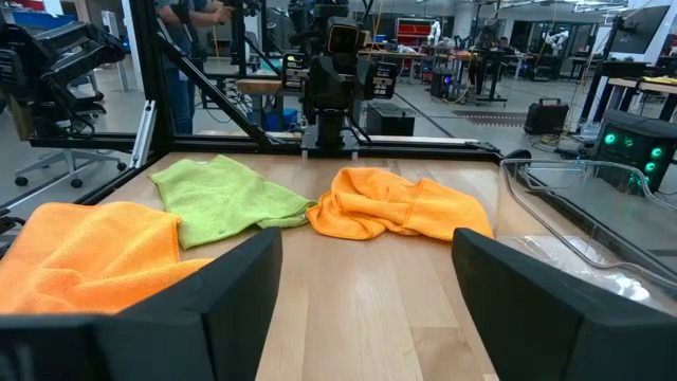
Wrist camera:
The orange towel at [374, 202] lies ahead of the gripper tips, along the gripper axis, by 14.0 inches.
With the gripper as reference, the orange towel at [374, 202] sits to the right.
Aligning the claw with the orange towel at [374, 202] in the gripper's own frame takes 1.6 inches right and 5.1 inches down.
